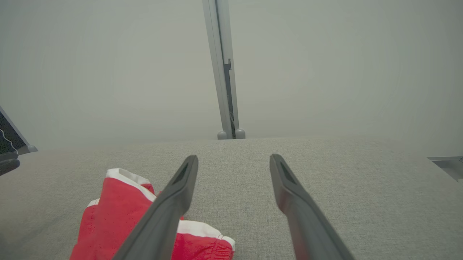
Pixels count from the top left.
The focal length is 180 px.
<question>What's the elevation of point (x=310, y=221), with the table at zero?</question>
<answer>around 13.3 cm</answer>
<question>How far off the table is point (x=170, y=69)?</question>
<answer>around 12.7 cm</answer>
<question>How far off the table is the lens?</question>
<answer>around 19.2 cm</answer>
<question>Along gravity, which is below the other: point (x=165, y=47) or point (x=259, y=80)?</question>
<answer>point (x=259, y=80)</answer>
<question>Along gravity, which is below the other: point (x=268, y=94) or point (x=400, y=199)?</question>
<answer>point (x=400, y=199)</answer>
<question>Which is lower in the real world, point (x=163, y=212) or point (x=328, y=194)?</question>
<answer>point (x=328, y=194)</answer>
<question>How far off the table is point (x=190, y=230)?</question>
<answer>around 4.1 cm</answer>
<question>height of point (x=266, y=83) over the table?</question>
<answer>around 5.9 cm</answer>
